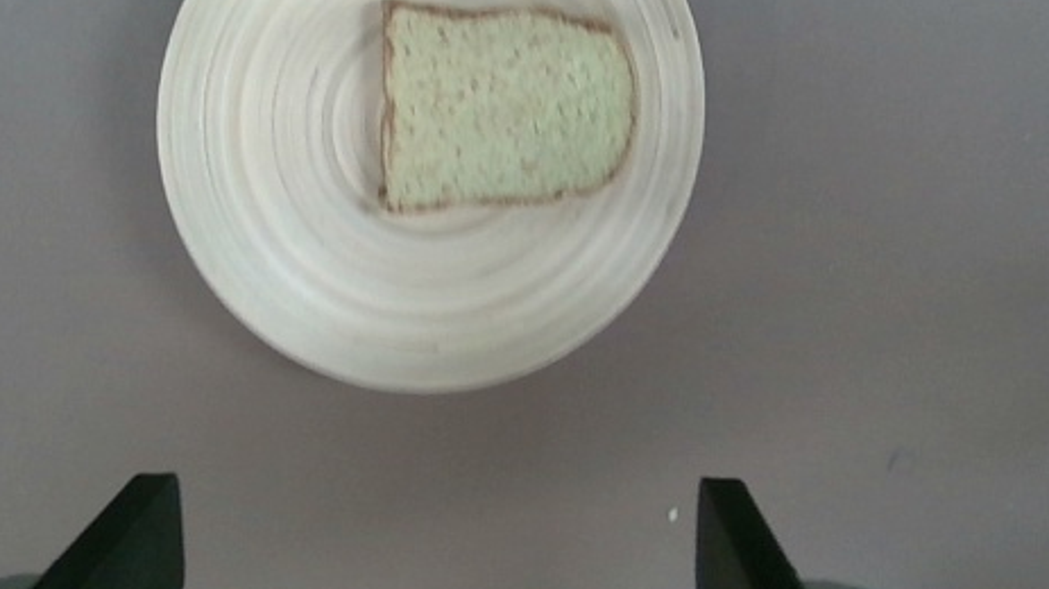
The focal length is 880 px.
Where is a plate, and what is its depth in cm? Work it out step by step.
Position in the image: (454, 300)
Opposite edges: (159, 113), (703, 113)
Size in the image = 703 − 159 = 544 px
True size ≈ 29.8 cm
Distance = focal length × true size ÷ size in the image = 880 × 29.8 ÷ 544 = 48.2 cm
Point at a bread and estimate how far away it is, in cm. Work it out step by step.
Position in the image: (510, 103)
Opposite edges: (387, 106), (636, 109)
Size in the image = √((636 − 387)² + (109 − 106)²) = 249 px
True size ≈ 14.0 cm
Distance = focal length × true size ÷ size in the image = 880 × 14.0 ÷ 249 = 49.5 cm
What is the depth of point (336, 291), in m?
0.501
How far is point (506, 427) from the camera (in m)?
0.575
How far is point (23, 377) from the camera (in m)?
0.482
